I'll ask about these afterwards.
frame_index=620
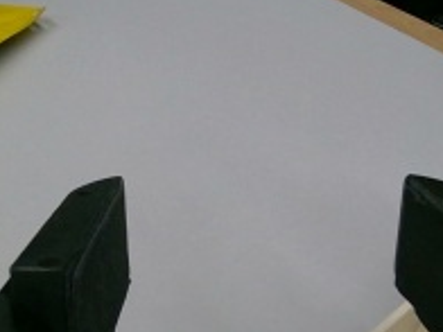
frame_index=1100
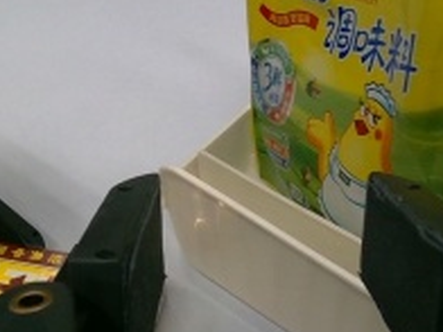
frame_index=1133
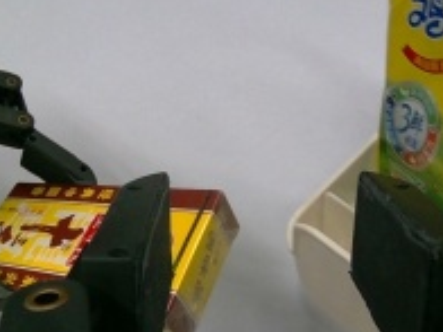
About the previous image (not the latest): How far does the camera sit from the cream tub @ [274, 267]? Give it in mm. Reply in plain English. 201 mm from the camera.
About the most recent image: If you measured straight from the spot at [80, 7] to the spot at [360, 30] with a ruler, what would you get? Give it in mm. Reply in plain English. About 277 mm apart.
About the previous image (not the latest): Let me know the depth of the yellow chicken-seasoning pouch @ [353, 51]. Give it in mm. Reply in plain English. Roughly 192 mm.
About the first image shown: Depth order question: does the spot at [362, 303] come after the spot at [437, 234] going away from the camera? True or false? True.
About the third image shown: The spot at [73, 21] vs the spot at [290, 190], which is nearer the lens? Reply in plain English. It looks like the spot at [290, 190] is nearer.
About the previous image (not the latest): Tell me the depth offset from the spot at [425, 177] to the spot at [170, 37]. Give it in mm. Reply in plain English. Looks like 272 mm.
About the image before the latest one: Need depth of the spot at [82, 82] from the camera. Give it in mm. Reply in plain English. The camera is 402 mm from the spot at [82, 82].
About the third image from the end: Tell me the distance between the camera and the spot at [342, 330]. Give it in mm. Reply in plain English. Roughly 237 mm.
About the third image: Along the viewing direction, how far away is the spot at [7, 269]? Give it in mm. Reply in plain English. About 206 mm from the camera.
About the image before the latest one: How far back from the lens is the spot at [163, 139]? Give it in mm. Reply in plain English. Estimated at 353 mm.
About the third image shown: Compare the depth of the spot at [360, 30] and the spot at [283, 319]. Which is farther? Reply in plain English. The spot at [360, 30] is deeper.
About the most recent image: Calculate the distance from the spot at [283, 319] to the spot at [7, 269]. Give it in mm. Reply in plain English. approx 147 mm
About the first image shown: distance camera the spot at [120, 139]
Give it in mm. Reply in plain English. The depth is 329 mm.
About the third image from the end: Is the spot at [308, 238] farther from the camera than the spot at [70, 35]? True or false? False.
